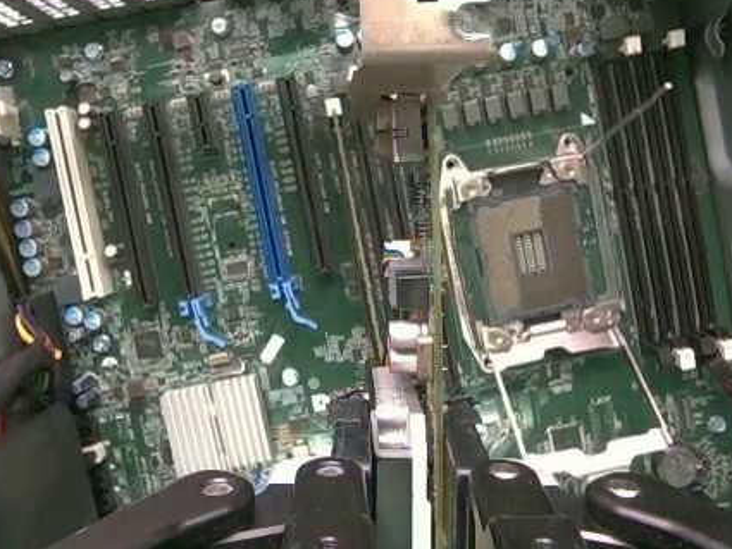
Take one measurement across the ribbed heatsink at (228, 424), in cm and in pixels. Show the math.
Actual size ≈ 4.5 cm
Endpoints: (167, 437), (263, 418)
Size in pixels = √((263 - 167)² + (437 - 418)²) = 98 px
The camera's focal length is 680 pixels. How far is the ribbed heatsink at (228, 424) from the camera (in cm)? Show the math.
Depth = focal length · actual size / size in pixels = 680 · 4.5 / 98 = 31.2 cm
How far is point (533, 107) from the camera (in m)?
0.311
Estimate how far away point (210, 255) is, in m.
0.312
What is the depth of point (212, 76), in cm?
30.9
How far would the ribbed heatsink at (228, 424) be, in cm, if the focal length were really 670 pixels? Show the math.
Depth = focal length · actual size / size in pixels = 670 · 4.5 / 98 = 30.8 cm
